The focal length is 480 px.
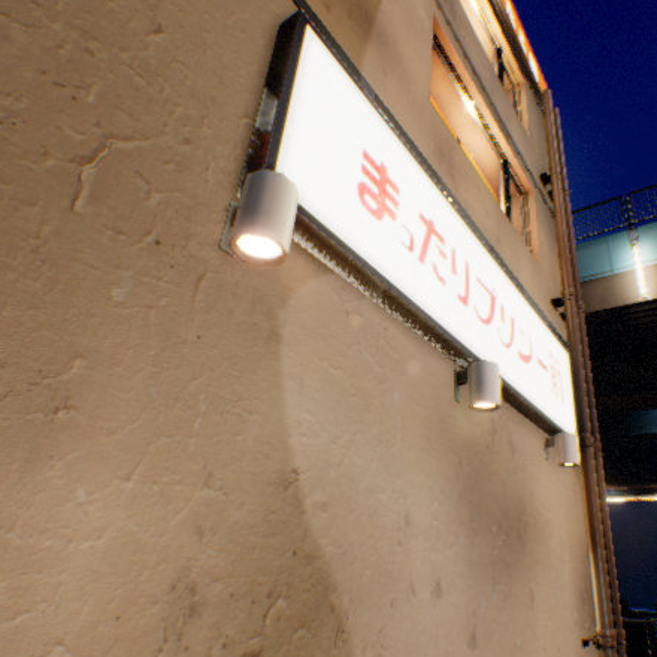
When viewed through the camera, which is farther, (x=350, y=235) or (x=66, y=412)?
(x=350, y=235)

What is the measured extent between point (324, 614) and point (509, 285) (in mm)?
4301

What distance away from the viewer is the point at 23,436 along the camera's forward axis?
1792 mm

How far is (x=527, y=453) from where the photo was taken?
5609 mm

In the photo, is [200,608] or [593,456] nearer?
[200,608]

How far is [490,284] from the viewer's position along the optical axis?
5109 millimetres

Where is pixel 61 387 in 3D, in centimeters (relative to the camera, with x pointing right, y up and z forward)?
(-99, -23, 192)

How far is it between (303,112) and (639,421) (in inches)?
853

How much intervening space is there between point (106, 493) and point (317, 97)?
8.69 feet

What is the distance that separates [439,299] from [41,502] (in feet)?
10.2

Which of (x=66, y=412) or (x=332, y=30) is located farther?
(x=332, y=30)

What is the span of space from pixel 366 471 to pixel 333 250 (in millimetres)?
1480

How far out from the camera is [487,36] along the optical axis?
918 cm

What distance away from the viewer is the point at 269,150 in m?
2.76

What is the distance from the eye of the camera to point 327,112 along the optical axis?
3.30 m

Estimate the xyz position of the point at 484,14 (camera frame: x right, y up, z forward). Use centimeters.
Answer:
(296, 586, 882)

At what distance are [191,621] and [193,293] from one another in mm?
1473

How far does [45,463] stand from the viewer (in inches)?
71.8

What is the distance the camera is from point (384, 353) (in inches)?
143

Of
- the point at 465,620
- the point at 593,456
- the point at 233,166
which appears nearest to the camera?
the point at 233,166

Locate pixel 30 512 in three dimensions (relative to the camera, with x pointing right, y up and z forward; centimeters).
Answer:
(-101, -64, 175)

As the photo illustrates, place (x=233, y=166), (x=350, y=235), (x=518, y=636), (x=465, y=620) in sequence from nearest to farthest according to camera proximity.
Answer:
(x=233, y=166), (x=350, y=235), (x=465, y=620), (x=518, y=636)

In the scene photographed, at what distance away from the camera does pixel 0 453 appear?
1734 millimetres
